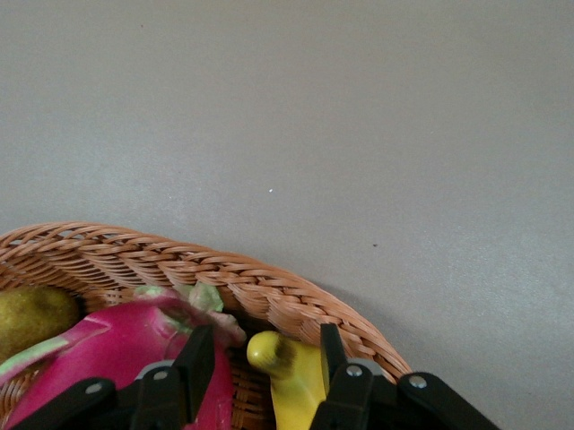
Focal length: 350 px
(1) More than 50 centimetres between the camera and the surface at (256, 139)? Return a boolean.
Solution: false
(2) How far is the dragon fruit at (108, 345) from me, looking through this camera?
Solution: The z-distance from the camera to the dragon fruit at (108, 345) is 15.7 centimetres.
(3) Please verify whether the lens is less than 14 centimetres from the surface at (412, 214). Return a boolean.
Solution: false
